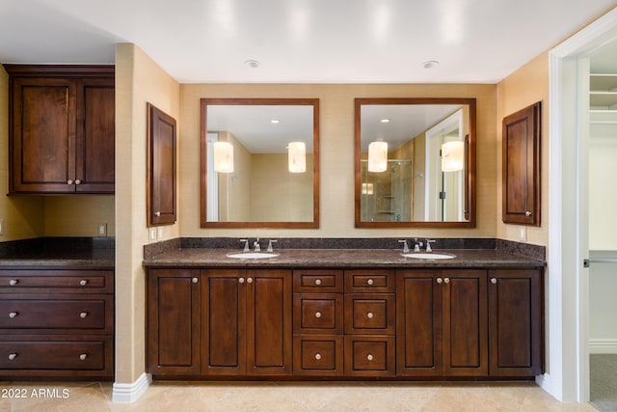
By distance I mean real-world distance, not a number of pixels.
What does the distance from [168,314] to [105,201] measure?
1.29 metres

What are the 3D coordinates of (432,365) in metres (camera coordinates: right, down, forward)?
(0.90, 1.16, 2.42)

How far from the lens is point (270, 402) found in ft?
7.41

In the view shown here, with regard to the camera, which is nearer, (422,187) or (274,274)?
(274,274)

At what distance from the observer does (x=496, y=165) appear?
3.00 meters

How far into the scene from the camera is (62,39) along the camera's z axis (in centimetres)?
227

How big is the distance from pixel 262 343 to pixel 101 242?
1752mm

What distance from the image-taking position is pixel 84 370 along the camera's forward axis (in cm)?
239

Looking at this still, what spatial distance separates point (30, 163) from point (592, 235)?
4.71 meters

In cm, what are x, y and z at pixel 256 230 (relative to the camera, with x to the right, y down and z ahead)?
(-47, 22, 304)

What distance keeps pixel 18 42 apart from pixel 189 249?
6.31 ft

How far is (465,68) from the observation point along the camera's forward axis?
8.86 feet

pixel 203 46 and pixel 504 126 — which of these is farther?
pixel 504 126

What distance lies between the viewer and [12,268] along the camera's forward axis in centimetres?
238

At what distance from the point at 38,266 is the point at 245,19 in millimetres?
2236

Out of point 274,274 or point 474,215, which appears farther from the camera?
point 474,215

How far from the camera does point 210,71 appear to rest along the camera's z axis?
9.12ft

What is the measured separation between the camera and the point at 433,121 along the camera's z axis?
3.01 metres

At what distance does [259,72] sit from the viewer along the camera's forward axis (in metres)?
2.79

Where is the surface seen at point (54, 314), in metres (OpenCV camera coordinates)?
(-1.83, 0.78, 2.39)

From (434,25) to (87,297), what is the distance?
2.97 metres
